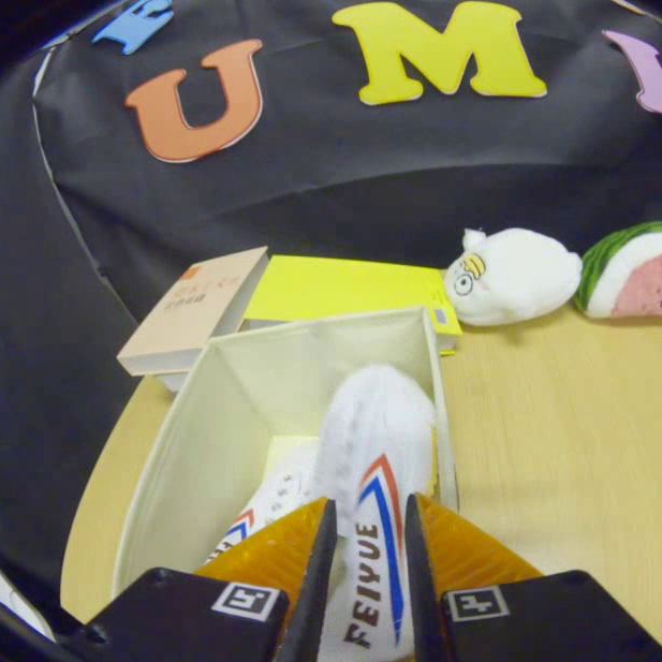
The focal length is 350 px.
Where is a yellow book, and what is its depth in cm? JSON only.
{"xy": [310, 289], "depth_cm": 43.6}
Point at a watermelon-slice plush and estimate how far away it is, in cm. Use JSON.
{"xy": [653, 273], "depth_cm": 34.0}
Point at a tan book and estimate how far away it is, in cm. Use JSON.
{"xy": [201, 307], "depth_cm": 40.2}
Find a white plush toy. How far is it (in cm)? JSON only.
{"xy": [515, 269], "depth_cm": 38.8}
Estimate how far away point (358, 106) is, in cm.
43.6
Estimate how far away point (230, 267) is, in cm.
48.6
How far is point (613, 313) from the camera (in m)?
0.400
